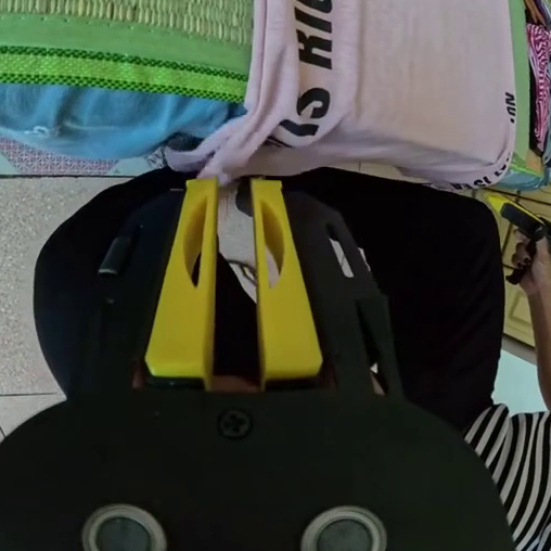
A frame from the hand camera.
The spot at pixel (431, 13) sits 24.4 cm from the camera.
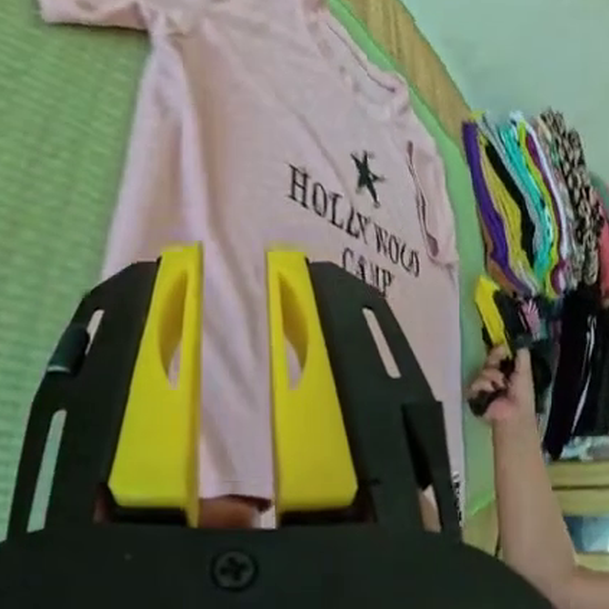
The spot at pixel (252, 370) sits 37.3 cm from the camera.
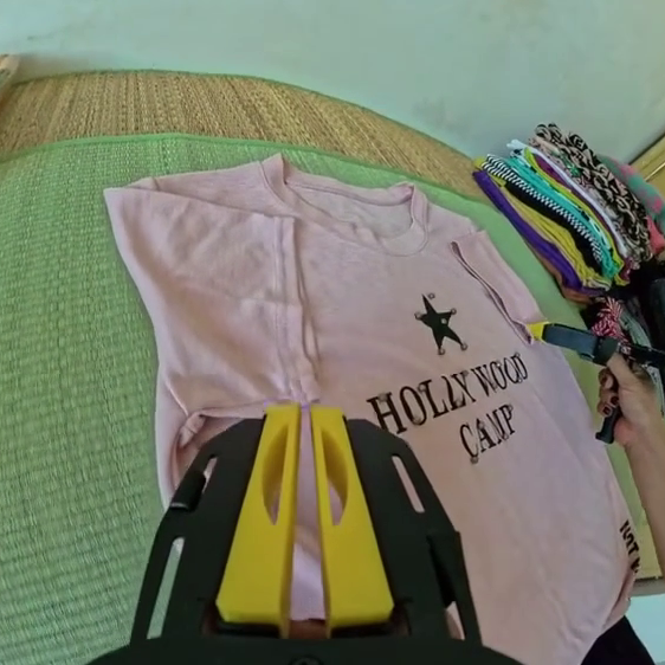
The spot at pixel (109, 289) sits 25.1 cm from the camera.
